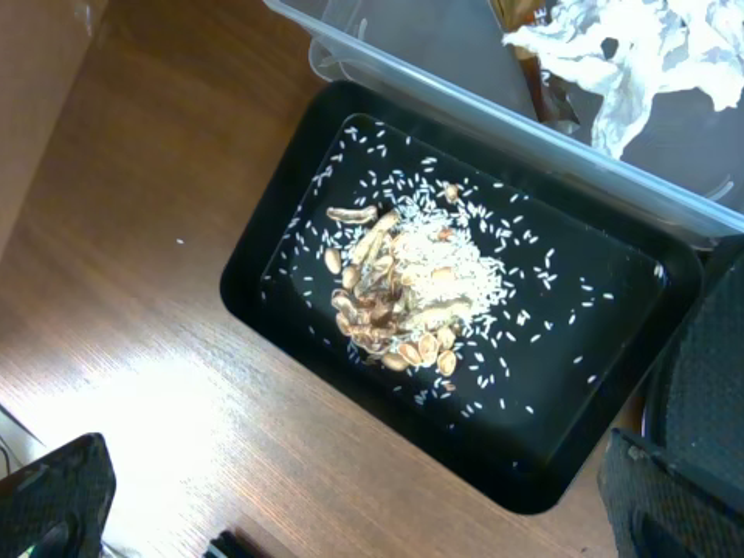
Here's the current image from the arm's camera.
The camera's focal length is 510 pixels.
Which direction and how far sideways to align the fingertips with the white tissue at (685, 39)?
right 0.181 m
Distance, please: fingertips to the black tray at (516, 448).
0.279 m
how about the white tissue at (685, 39), up or down from the tool axis in the gripper cam?
up
How far is the white tissue at (685, 39) beyond where the jaws currently end, along the gripper axis?
0.238 m
